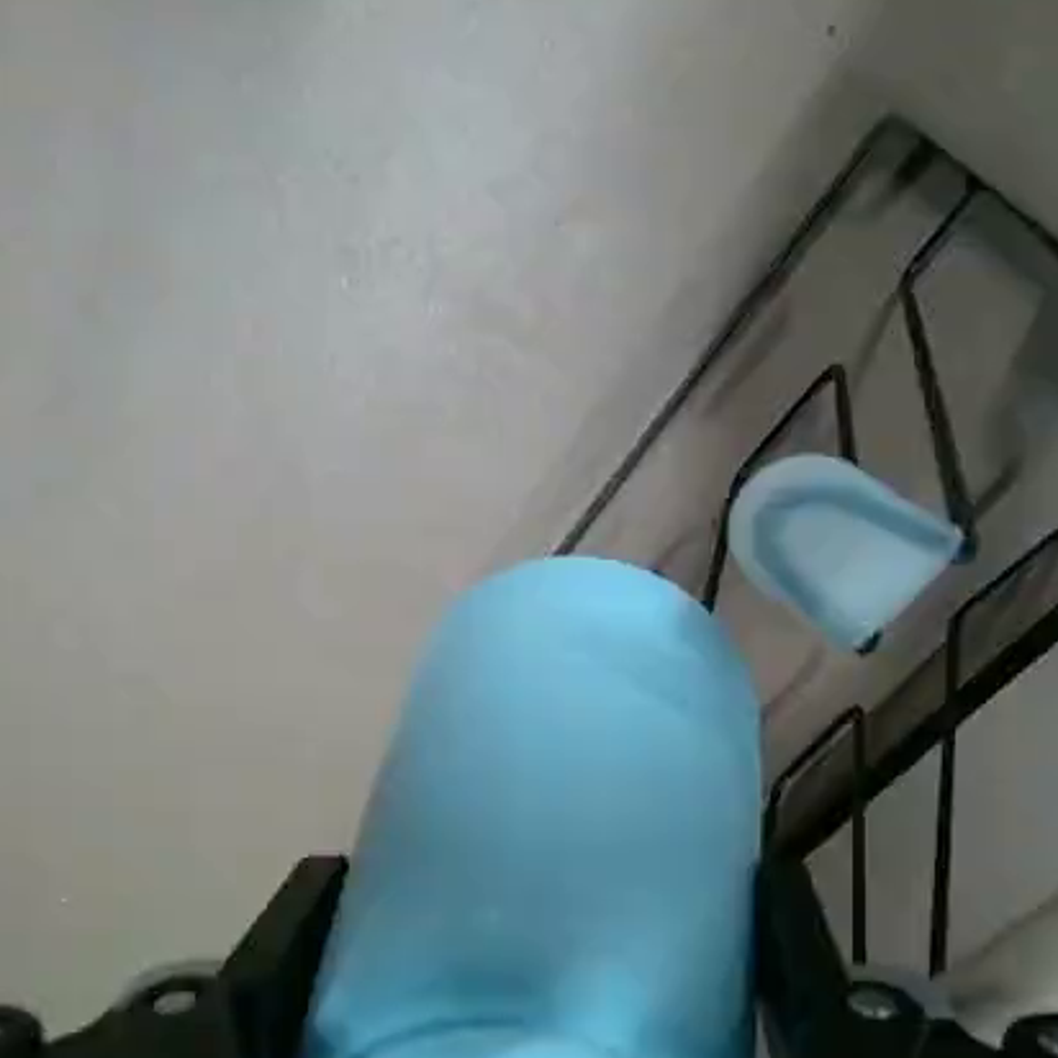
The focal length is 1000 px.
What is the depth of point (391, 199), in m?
0.266
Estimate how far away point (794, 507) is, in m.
0.119
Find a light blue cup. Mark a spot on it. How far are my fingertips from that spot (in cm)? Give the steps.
Where the fingertips would meet: at (557, 897), depth: about 15.6 cm
Light blue cup: at (530, 1007), depth: about 10.5 cm
Ahead = object depth - fingertip depth = 10.5 - 15.6 = -5.1 cm
Right of the fingertips: about 0.0 cm
Down from the fingertips: about -0.5 cm
Distance = sqrt(ahead^2 + right^2 + down^2) = sqrt((-5.1)^2 + 0.0^2 + (-0.5)^2) = 5.1 cm
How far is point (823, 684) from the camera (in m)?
0.323
